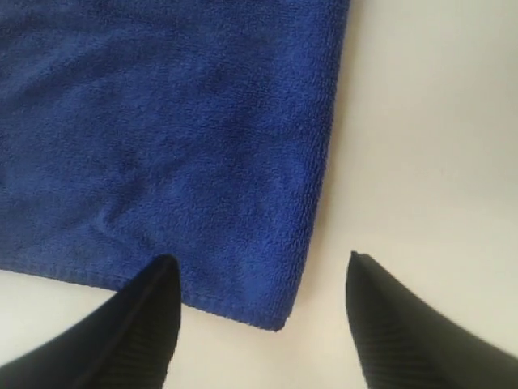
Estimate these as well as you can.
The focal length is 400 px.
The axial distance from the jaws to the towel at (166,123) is 64 millimeters.
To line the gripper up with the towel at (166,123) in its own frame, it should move 40 millimeters to the left and 34 millimeters up.
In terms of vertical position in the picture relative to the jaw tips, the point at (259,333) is further down.
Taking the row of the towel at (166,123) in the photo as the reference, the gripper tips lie below it.
